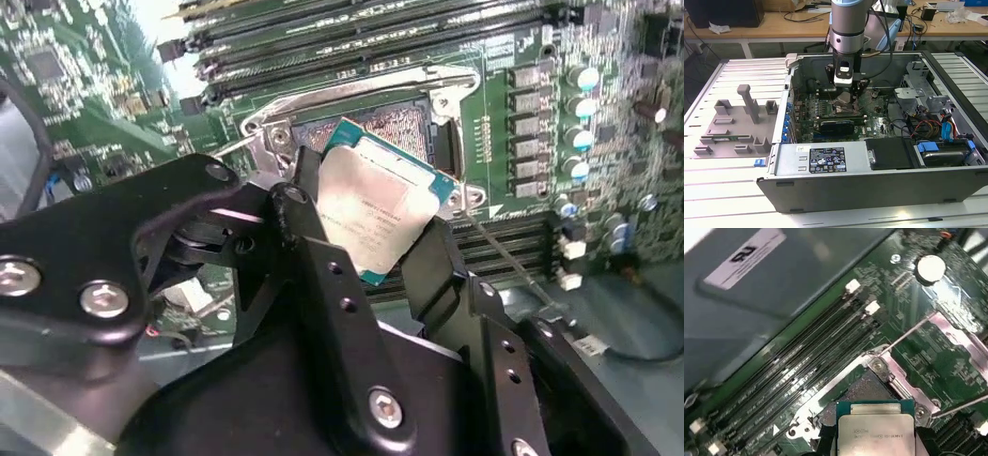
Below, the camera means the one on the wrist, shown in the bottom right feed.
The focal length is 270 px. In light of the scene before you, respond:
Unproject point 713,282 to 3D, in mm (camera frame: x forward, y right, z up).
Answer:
(95, -42, 21)

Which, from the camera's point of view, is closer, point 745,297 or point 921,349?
point 745,297

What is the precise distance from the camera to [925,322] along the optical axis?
0.20m

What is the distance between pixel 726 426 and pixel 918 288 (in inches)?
7.01

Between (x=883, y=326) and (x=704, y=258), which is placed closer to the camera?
(x=704, y=258)

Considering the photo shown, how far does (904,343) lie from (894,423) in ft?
0.23

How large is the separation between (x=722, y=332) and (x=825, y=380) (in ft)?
0.29

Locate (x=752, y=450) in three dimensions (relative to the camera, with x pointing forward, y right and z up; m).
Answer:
(0.213, -0.064, -0.083)

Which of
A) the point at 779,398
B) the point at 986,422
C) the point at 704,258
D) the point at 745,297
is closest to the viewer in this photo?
the point at 704,258

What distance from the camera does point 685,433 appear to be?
0.22 m

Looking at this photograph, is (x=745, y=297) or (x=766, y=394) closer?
(x=745, y=297)

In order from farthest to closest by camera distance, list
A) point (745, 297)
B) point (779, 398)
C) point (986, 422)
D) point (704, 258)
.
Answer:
point (779, 398) > point (986, 422) > point (745, 297) > point (704, 258)

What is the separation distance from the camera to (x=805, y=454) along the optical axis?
114 millimetres

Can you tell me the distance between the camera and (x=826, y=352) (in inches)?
8.05

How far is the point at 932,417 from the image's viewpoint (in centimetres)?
19.4

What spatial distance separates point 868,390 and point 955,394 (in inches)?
2.63

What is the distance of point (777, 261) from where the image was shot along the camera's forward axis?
0.12m

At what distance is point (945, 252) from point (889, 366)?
9.7 cm

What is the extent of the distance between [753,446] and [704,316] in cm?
13.7

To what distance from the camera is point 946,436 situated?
195 millimetres

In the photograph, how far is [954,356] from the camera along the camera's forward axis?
7.76 inches

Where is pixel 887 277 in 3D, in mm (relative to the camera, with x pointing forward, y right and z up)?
(202, 39, 49)

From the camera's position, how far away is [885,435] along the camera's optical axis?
0.489 ft
